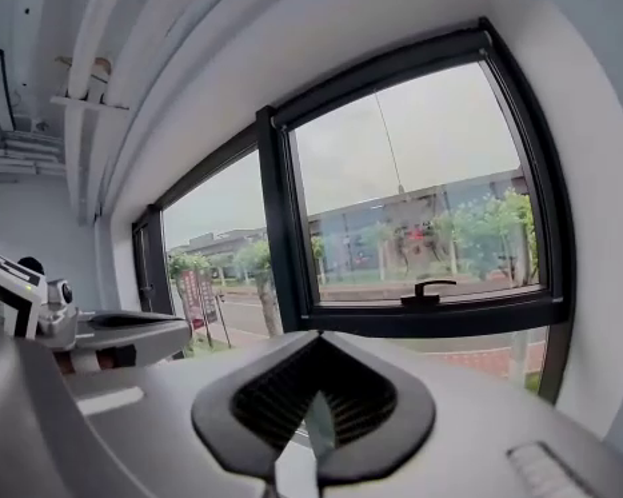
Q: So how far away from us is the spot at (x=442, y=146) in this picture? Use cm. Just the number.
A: 48.7
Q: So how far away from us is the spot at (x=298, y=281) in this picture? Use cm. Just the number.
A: 72.3
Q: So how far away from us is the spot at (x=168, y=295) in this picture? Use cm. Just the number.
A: 162.7
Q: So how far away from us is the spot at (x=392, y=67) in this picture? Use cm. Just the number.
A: 49.2
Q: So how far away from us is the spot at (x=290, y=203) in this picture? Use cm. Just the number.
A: 71.6
